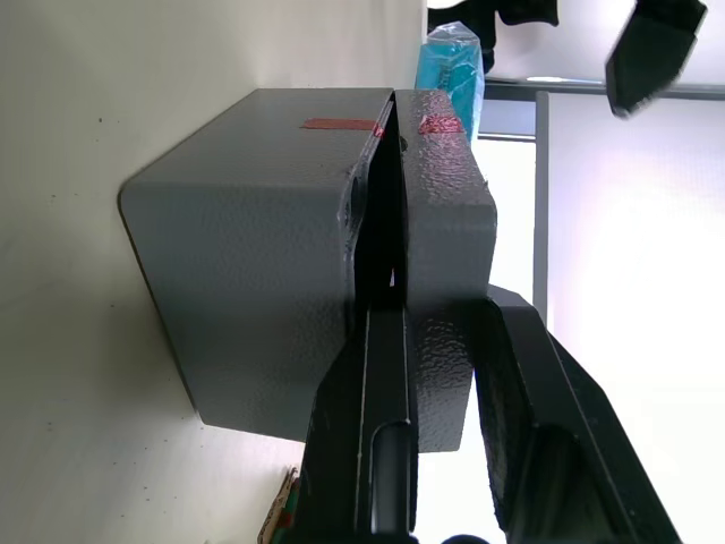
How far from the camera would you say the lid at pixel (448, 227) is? 3.1 inches
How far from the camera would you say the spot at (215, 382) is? 4.1 inches
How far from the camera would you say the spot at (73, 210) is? 2.8 inches
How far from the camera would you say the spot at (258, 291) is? 3.4 inches
